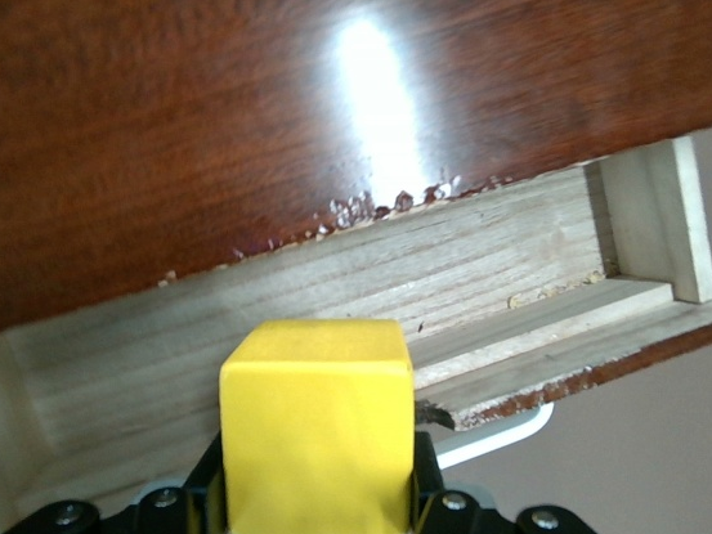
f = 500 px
block in frame ... 1
the spot at pixel (x=165, y=142) depth estimate ... 14.8 centimeters
